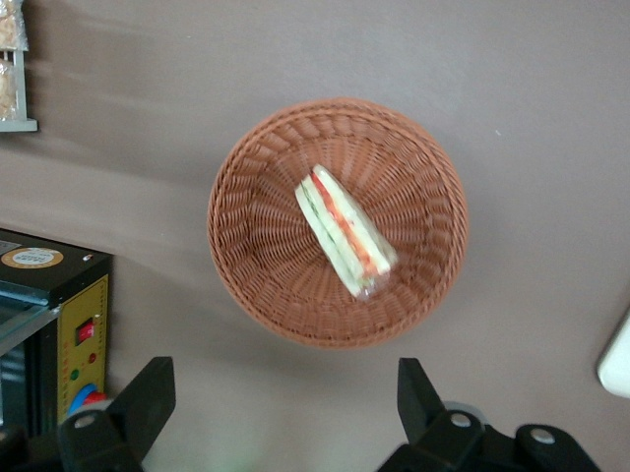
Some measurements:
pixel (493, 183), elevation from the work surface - 0 mm
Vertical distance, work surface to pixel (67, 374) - 95 mm
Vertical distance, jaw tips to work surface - 326 mm
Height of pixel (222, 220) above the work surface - 45 mm
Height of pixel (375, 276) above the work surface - 127 mm
